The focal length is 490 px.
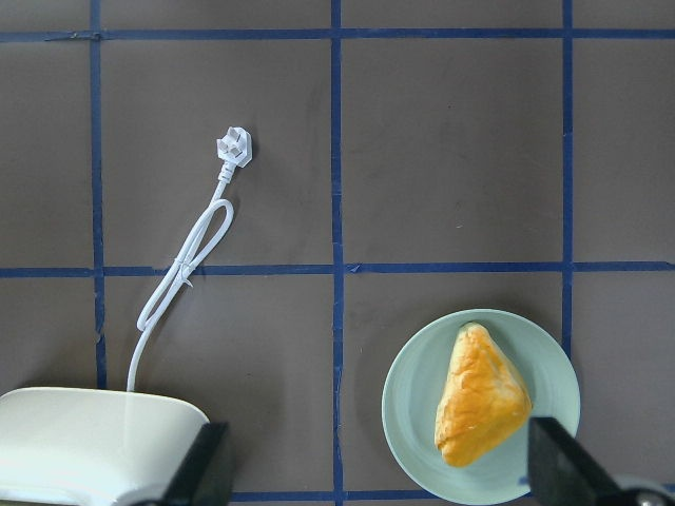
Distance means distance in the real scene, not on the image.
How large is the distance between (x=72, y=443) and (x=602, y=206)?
536 millimetres

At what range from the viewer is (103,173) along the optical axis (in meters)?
0.496

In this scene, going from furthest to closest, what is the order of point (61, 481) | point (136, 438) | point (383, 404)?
point (383, 404)
point (136, 438)
point (61, 481)

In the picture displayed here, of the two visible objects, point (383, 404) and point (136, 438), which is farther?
point (383, 404)

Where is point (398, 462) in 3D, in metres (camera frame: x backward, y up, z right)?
(-0.485, -0.212, 0.054)

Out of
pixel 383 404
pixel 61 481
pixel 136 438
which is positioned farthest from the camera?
pixel 383 404

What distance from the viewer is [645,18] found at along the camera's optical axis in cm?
49.7

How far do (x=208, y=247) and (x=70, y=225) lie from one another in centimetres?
14.4

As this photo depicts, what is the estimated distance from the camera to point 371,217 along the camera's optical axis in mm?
502

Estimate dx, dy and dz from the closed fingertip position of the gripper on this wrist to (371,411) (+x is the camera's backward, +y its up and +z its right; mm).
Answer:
(-352, -110, 19)

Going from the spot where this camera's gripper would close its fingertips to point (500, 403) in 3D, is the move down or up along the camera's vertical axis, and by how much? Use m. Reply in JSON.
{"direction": "down", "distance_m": 0.085}

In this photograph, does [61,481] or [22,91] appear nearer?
[61,481]

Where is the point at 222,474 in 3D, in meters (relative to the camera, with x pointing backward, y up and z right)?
(-0.135, -0.062, -0.034)

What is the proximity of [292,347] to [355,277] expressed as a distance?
0.322ft

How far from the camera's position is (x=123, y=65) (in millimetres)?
491

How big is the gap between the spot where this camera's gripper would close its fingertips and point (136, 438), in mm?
322

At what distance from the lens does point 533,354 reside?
49.6cm

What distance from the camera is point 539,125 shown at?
50.0 centimetres

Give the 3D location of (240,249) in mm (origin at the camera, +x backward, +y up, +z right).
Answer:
(-502, 0, -106)

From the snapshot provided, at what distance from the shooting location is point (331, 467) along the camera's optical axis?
1.684 ft

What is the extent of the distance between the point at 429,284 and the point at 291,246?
5.84 inches

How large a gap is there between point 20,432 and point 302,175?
332mm

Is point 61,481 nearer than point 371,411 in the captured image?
Yes

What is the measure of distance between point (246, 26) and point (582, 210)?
1.287ft

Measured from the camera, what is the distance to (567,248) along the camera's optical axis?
19.92 inches

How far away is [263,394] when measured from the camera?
20.05 inches

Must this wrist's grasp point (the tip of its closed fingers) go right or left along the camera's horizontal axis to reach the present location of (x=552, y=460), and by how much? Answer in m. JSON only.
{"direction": "right", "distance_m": 0.045}
